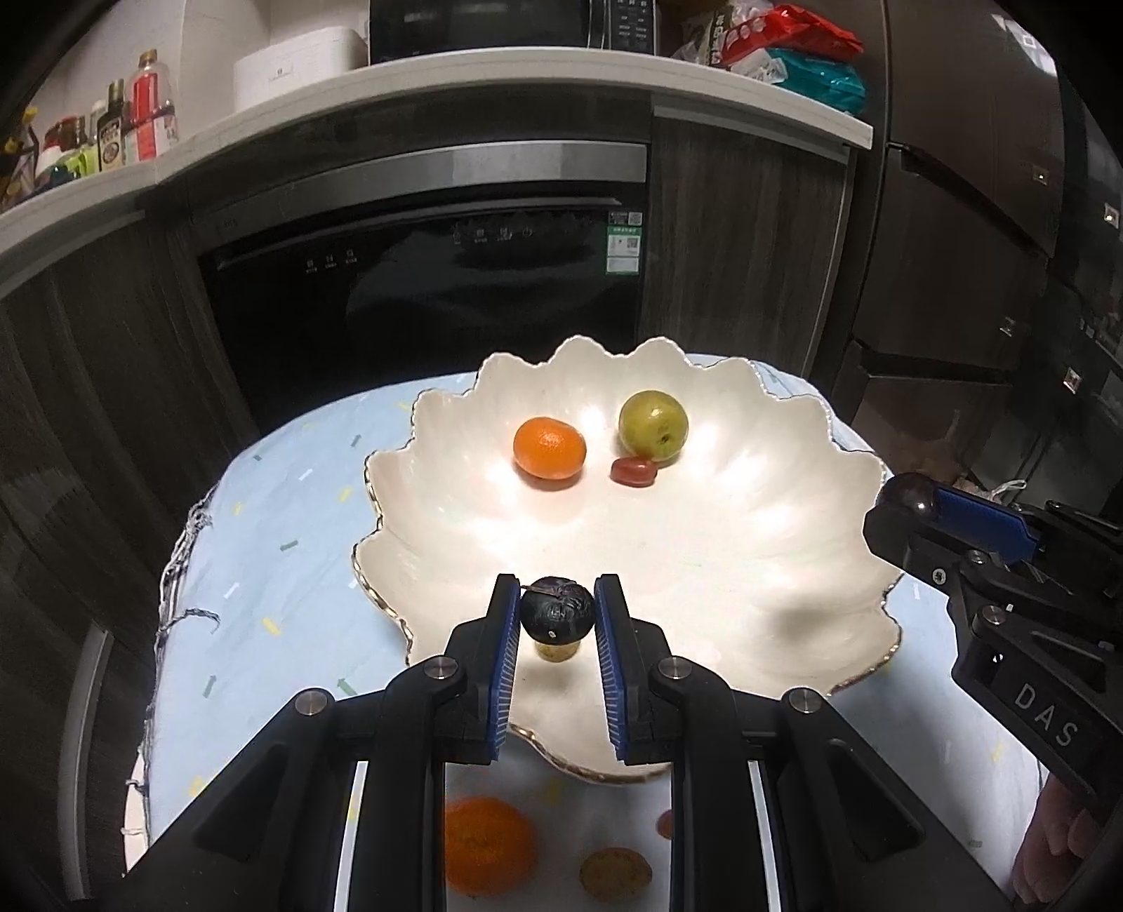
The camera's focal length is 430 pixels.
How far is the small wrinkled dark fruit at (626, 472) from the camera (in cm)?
28.4
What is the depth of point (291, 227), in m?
0.383
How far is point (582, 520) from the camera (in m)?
0.262
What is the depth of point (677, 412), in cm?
27.3
